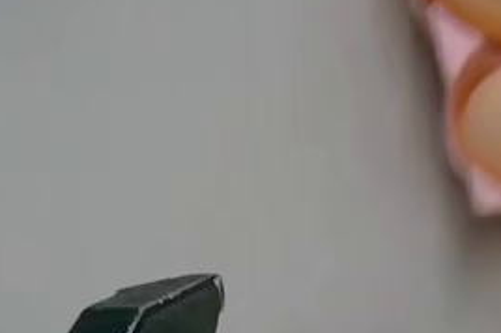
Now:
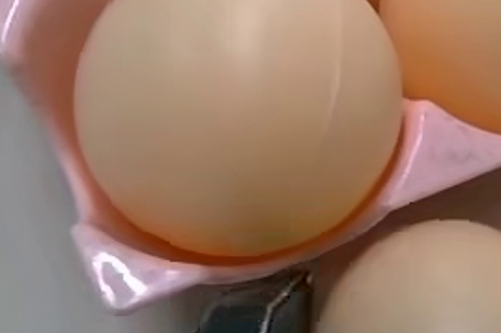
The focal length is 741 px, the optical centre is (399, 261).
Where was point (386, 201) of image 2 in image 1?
out of view
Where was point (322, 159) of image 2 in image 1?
out of view
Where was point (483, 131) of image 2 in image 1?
out of view
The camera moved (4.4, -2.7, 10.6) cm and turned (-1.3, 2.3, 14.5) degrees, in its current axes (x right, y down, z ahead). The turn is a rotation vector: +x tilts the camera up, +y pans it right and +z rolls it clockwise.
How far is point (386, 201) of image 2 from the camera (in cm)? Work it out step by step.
Same point in image 1: out of view, so can't triangulate
Depth ≈ 9.2 cm
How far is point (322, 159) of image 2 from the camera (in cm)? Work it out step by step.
Same point in image 1: out of view, so can't triangulate
Depth ≈ 8.7 cm
